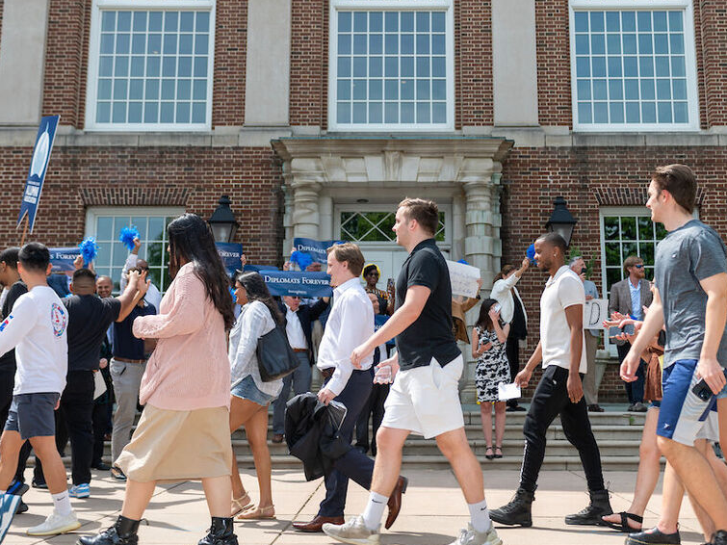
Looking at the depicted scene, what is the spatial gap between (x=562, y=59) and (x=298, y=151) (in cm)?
493

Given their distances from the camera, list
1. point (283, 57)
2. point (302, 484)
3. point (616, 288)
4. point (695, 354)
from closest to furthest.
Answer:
1. point (695, 354)
2. point (302, 484)
3. point (616, 288)
4. point (283, 57)

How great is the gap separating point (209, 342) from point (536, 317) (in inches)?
364

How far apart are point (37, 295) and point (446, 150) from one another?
8.64 m

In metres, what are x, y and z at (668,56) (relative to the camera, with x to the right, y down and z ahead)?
(5.44, -3.85, 14.13)

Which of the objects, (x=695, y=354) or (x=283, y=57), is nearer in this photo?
(x=695, y=354)

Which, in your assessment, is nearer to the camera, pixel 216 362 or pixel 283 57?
pixel 216 362

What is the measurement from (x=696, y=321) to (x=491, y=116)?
10150 millimetres

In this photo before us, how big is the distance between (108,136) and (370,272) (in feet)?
21.3

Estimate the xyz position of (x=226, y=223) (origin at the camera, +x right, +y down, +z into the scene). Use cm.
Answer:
(-213, -76, 1270)

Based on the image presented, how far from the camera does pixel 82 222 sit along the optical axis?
45.0 feet

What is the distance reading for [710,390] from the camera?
3843 mm

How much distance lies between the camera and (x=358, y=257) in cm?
552

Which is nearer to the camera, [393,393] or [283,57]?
[393,393]

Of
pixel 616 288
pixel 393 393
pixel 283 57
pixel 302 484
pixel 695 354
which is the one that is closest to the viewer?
pixel 695 354

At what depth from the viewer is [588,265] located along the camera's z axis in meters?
13.0

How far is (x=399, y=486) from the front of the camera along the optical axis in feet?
17.3

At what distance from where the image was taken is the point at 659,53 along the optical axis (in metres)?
14.2

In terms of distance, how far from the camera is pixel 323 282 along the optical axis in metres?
9.92

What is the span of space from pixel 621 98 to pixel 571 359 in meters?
9.80

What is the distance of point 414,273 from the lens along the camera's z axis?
4.66m

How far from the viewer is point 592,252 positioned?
13.3 meters

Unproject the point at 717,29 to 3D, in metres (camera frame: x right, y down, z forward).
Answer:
(6.16, -4.23, 13.75)
